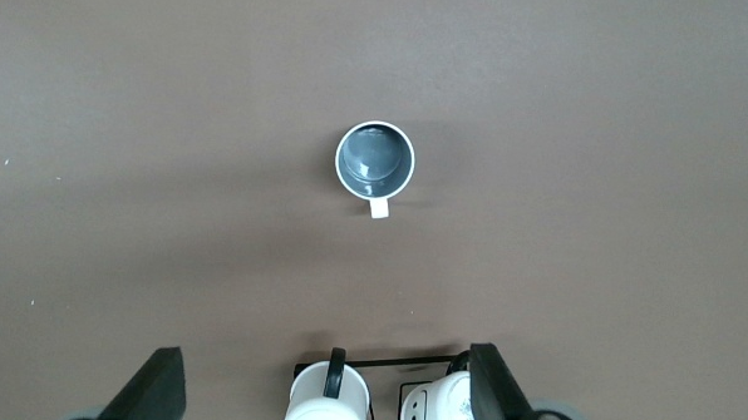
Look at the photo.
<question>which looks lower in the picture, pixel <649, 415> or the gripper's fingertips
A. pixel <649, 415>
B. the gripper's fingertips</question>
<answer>A</answer>
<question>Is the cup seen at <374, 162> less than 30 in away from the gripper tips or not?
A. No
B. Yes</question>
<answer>B</answer>
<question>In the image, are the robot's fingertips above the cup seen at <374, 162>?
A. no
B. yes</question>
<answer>A</answer>
